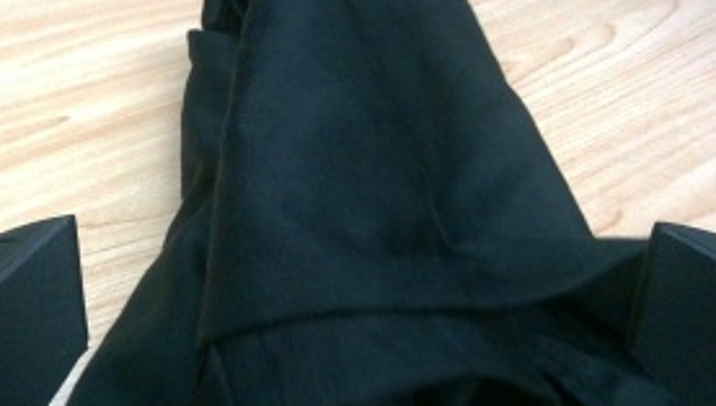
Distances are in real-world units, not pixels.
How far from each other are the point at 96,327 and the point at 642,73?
276 millimetres

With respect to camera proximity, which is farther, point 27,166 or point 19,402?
point 27,166

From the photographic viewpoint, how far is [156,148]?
0.718ft

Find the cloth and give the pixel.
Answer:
(360, 205)

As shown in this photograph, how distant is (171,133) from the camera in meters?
0.225

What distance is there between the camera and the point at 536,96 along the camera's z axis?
0.888ft

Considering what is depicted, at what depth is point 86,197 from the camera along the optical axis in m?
0.197

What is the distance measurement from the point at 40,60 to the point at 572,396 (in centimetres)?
25.6

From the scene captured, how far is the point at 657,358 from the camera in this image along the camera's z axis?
0.296ft

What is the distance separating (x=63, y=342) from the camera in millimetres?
82

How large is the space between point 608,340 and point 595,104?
15.6 cm

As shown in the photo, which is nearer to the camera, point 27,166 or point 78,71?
point 27,166

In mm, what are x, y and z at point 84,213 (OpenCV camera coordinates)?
(-98, 4, 193)

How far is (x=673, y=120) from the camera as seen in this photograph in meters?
0.269

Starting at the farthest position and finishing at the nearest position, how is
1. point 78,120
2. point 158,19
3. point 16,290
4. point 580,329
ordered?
point 158,19, point 78,120, point 580,329, point 16,290

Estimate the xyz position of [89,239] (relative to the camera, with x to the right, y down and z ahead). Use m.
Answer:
(-0.093, 0.013, 0.185)

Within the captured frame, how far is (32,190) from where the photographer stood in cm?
19.7
